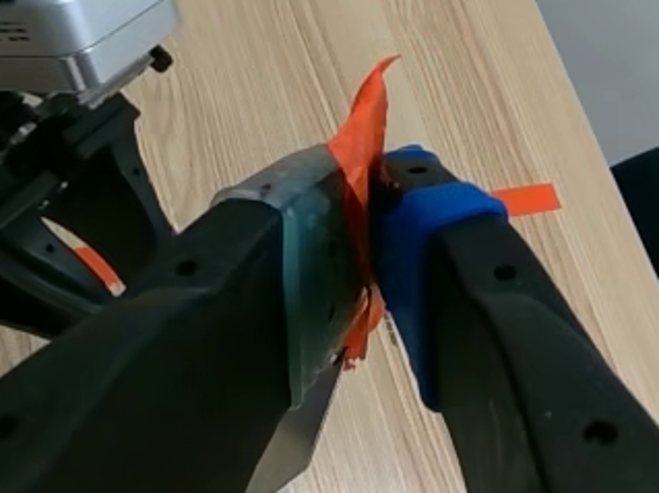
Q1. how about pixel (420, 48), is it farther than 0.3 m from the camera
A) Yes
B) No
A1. A)

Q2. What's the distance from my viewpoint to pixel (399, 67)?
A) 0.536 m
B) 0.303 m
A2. A)

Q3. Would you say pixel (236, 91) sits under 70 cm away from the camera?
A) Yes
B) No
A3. A)

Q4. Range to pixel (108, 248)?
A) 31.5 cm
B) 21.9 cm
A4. A)

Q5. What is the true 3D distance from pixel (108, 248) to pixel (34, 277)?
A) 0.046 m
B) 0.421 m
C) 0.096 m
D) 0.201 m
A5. A)

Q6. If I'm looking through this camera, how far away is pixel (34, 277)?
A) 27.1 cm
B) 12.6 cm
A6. A)

